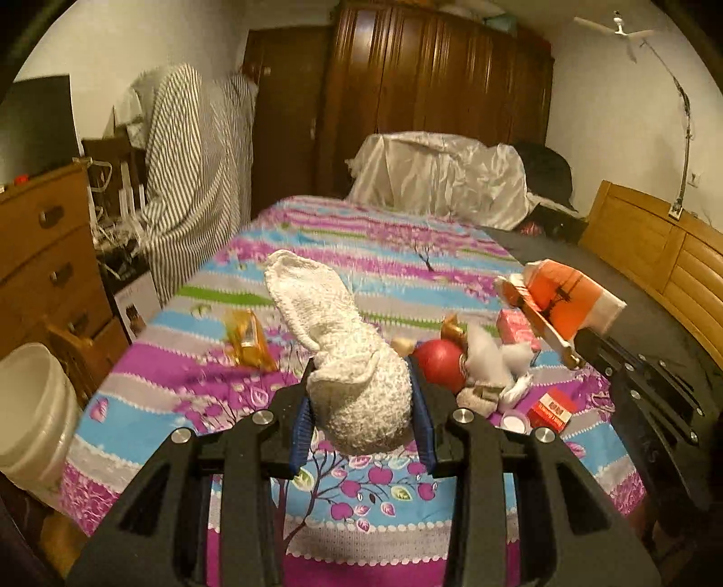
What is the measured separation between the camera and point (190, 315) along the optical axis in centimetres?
38.9

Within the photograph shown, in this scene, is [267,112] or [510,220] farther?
[267,112]

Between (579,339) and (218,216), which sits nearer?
(579,339)

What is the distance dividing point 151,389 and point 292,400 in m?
0.293

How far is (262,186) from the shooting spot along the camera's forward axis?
2354 millimetres

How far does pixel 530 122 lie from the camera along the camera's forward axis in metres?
1.713

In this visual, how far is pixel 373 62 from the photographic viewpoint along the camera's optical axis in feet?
4.924

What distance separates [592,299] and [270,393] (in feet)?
1.059

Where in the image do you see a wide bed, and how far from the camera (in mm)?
(361,270), 637 mm

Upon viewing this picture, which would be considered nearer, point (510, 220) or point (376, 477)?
point (376, 477)

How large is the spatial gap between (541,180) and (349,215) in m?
1.417

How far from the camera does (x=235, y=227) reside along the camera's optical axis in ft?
4.875

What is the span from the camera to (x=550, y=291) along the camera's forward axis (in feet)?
0.507

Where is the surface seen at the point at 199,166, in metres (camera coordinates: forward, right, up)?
(1.087, -0.817, 0.664)

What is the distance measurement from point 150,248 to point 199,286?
2.200 feet

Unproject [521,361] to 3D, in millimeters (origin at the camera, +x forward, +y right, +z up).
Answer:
(337, 219, -86)

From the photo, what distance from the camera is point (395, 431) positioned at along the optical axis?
0.090 metres

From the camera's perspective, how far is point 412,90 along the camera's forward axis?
1626 mm

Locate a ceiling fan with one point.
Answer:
(619, 27)
